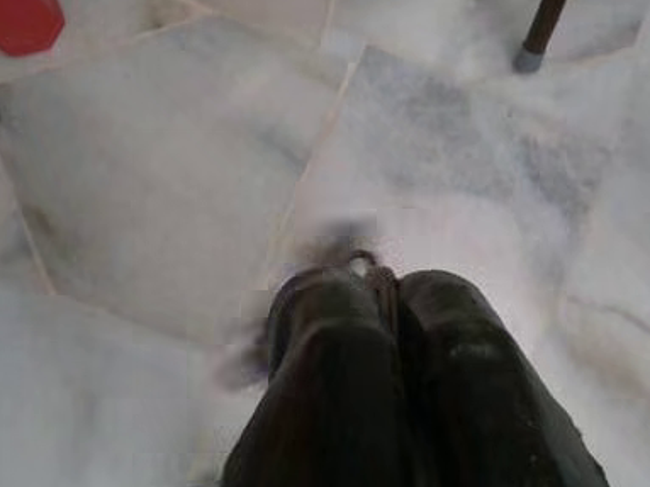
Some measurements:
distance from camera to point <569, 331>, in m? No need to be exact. 0.67m.
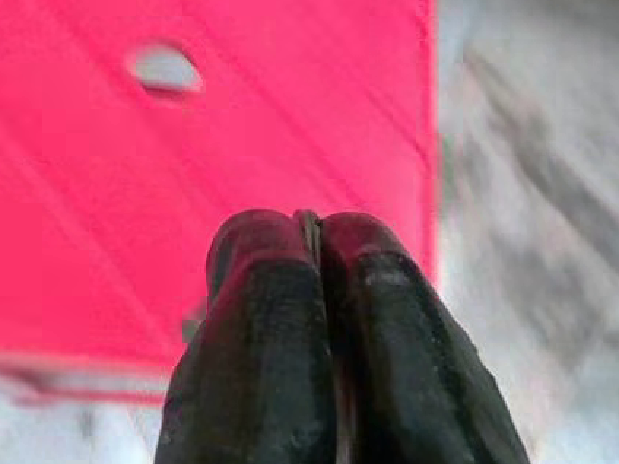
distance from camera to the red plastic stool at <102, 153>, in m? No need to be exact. 0.24m.
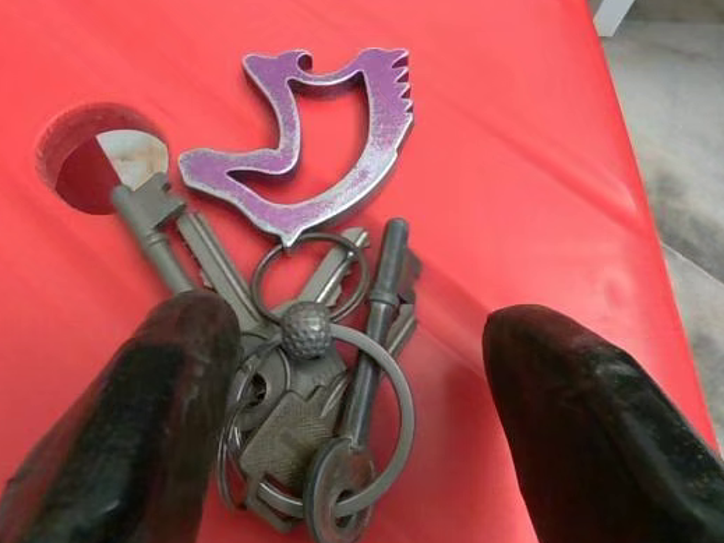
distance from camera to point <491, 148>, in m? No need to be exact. 0.13m.
